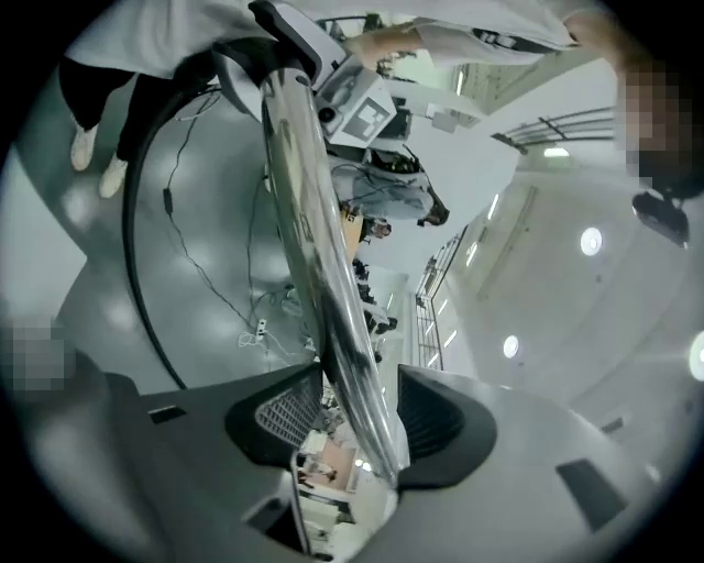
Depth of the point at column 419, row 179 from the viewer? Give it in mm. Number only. 968
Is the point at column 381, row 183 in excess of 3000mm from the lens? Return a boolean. False
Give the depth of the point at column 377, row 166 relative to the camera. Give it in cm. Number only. 102.7
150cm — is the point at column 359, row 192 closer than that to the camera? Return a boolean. True
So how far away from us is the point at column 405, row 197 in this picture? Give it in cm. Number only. 104.8
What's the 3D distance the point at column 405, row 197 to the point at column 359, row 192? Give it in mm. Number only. 335
